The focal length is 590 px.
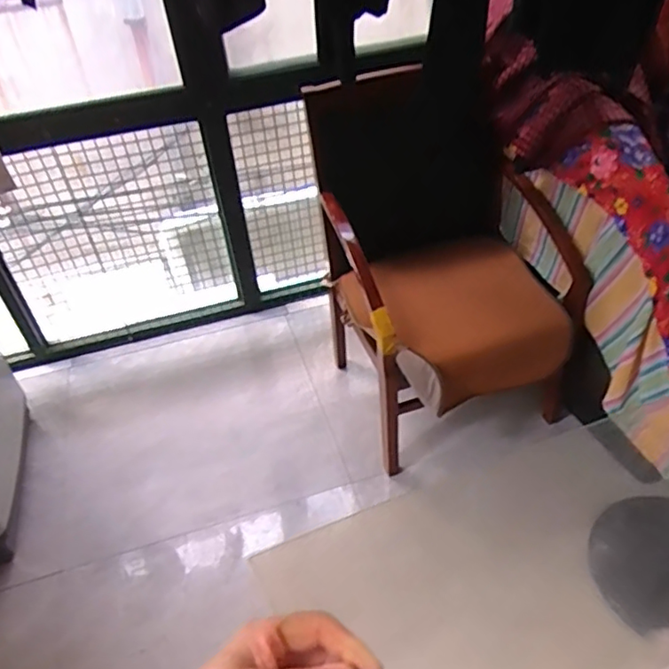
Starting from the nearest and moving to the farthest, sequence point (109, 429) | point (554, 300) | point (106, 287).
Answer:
1. point (554, 300)
2. point (109, 429)
3. point (106, 287)

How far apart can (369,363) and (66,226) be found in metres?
1.055

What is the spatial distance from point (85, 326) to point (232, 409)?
0.610 m

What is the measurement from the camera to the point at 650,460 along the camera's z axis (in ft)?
4.588

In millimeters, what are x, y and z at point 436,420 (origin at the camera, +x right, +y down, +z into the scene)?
(266, 222, 1527)

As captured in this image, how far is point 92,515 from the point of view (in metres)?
1.602

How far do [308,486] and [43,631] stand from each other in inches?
27.94

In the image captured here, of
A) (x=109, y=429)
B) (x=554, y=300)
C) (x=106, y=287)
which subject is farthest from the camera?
(x=106, y=287)

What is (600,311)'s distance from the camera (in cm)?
143.1

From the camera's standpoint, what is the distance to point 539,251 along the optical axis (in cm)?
159.9

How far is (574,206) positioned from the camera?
1.404 metres

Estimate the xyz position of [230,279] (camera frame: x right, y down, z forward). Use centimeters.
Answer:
(-36.2, -18.9, 204.2)

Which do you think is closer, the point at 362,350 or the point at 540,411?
the point at 540,411

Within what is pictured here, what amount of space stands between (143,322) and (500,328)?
1241 millimetres

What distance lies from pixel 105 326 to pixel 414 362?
112.4cm

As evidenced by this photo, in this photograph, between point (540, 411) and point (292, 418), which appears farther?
point (292, 418)

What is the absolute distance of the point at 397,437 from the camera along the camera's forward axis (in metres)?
1.551

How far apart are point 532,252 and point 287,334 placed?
32.74 inches

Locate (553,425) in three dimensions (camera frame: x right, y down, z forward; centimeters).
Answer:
(55.4, 23.1, 149.2)

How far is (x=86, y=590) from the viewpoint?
141.3 centimetres

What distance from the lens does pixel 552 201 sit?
144.5 cm

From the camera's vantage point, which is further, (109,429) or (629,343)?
(109,429)

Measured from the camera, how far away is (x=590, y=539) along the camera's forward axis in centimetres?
143.9
